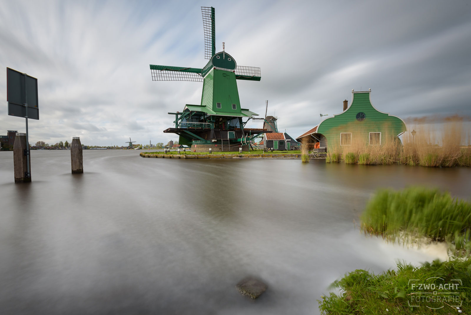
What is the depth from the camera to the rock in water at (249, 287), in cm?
186.9
